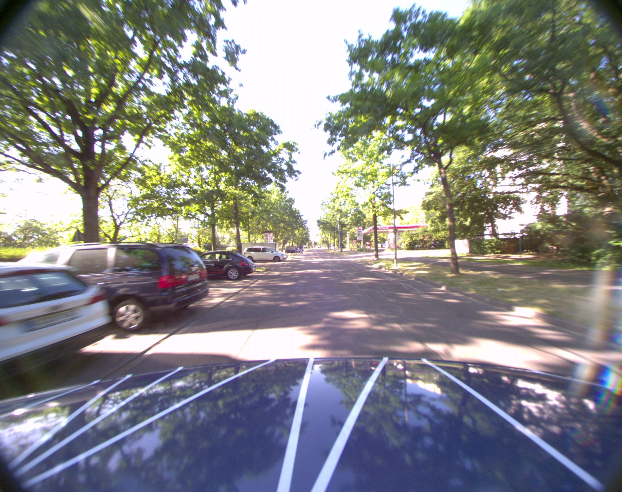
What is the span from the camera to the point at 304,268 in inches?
662

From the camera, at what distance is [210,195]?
11.6 m

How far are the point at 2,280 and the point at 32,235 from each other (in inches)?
2803

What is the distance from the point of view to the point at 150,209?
47.9 ft

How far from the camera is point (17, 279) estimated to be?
2686mm

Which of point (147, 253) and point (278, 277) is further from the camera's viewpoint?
point (278, 277)

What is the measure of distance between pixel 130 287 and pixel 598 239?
56.8 feet

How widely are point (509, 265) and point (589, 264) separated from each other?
10.2ft

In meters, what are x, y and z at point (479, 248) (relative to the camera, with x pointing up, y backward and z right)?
(0.02, -20.88, 15.96)

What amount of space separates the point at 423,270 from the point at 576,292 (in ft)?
19.7

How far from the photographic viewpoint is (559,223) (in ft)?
40.4

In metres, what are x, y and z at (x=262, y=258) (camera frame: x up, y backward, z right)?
(-1.12, -23.69, -5.44)

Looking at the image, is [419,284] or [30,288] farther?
[419,284]

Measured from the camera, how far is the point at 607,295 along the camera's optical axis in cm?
552

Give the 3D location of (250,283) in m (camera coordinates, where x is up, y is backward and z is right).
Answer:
(-1.67, -10.34, -2.90)

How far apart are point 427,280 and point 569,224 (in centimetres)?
943

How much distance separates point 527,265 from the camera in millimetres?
11684

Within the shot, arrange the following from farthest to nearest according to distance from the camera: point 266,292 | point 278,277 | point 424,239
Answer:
1. point 424,239
2. point 278,277
3. point 266,292

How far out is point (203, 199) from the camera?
37.6 ft

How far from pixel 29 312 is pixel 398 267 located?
1488cm

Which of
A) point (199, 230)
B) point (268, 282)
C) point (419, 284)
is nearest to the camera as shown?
point (419, 284)

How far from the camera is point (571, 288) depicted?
6354 mm

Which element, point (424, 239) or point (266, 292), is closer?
point (266, 292)
